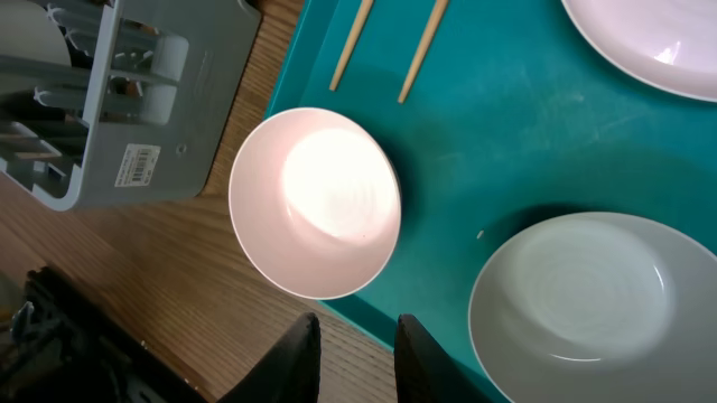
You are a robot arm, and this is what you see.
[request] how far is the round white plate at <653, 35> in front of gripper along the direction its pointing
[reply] 130mm
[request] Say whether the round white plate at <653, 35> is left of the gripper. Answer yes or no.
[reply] no
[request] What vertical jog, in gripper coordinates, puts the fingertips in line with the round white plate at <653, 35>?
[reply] 71mm up
